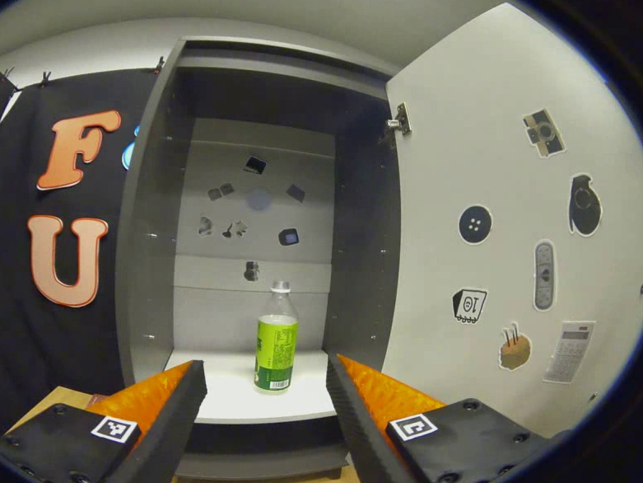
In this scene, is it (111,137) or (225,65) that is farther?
(111,137)

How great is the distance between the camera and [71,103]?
0.496 metres

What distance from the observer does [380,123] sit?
453mm

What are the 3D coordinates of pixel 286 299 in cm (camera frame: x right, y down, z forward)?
(-5.0, 10.0, 38.8)

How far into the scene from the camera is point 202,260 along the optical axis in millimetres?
504

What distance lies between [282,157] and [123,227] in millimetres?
457

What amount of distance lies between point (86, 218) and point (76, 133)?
1.220ft

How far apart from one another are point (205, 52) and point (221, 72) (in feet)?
0.186

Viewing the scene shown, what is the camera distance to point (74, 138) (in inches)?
19.77

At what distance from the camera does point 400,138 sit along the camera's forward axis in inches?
15.39

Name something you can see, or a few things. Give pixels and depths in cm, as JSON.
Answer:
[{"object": "green label", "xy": [276, 349], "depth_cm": 34.5}, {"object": "white shelf", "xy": [234, 402], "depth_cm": 31.1}, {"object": "grey cabinet", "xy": [151, 215], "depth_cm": 29.8}]

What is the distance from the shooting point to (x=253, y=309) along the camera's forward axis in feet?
1.738

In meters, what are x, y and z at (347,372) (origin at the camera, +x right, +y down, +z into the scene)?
(0.018, 0.079, 0.126)

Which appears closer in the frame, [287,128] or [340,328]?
[340,328]

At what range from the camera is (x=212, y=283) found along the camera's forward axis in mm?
506

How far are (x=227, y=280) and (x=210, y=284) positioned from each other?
1.51 inches

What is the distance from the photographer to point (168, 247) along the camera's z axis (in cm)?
41.2

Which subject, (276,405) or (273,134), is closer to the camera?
(276,405)
